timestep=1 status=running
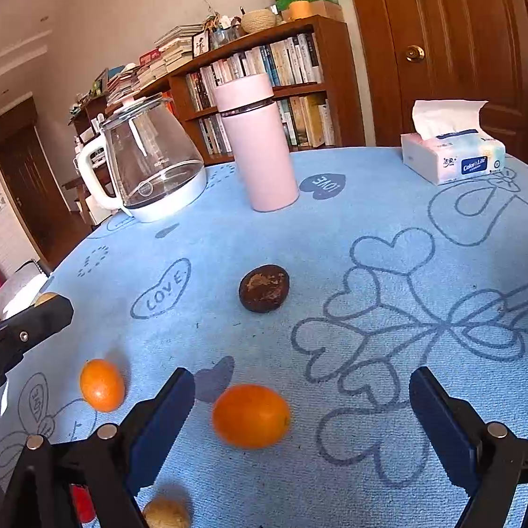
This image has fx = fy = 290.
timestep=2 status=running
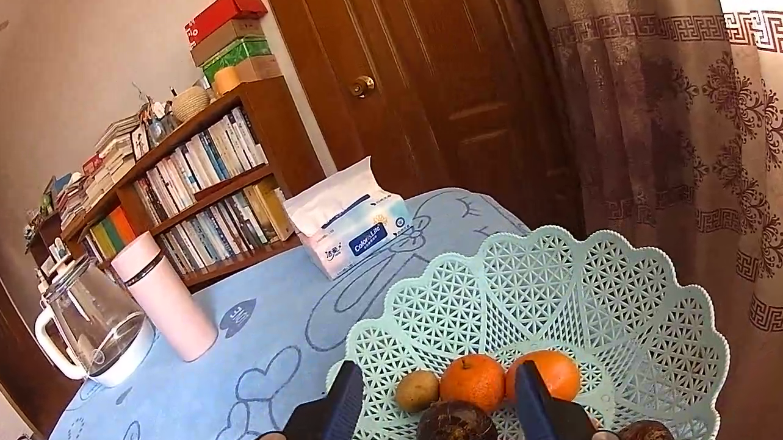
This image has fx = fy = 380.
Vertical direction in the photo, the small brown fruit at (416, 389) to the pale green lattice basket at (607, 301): up.
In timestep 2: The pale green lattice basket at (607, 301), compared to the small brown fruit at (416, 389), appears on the right side in the image.
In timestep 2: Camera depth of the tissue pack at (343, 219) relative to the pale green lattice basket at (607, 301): farther.
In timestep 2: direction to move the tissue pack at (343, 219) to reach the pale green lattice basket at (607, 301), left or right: right
